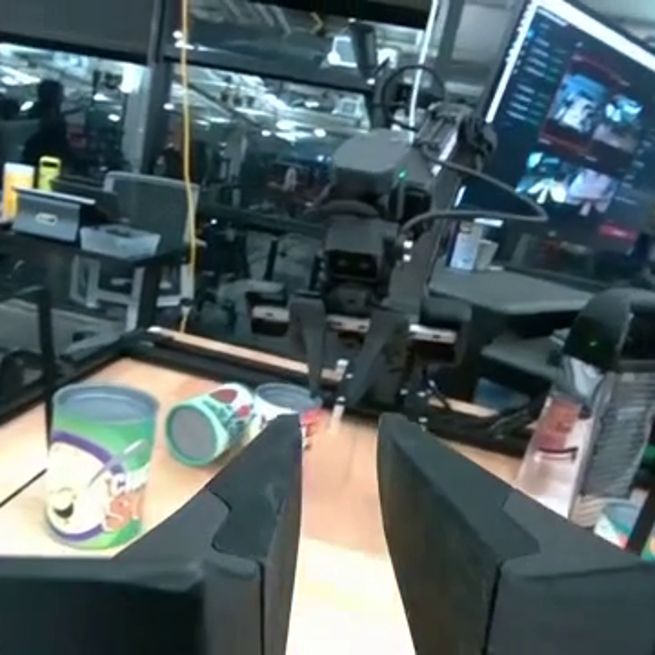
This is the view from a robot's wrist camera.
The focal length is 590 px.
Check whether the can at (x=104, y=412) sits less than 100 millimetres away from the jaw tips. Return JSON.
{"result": false}
